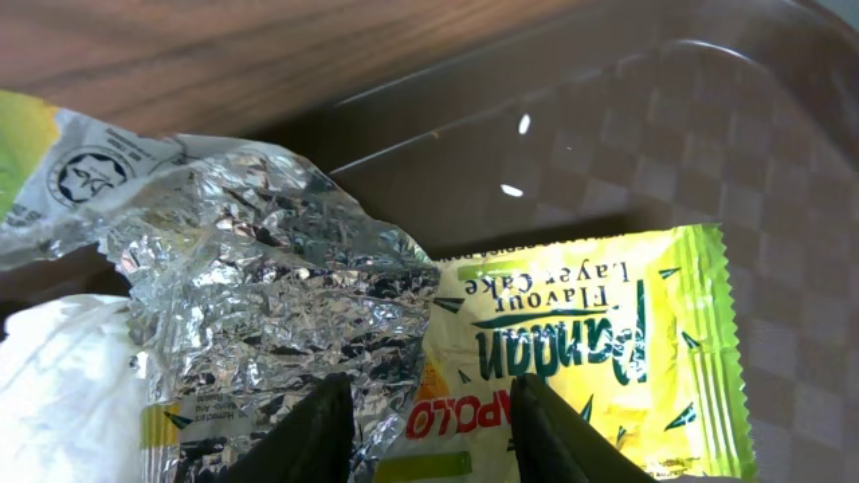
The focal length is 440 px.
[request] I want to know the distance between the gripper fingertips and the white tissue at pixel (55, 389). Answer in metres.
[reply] 0.075
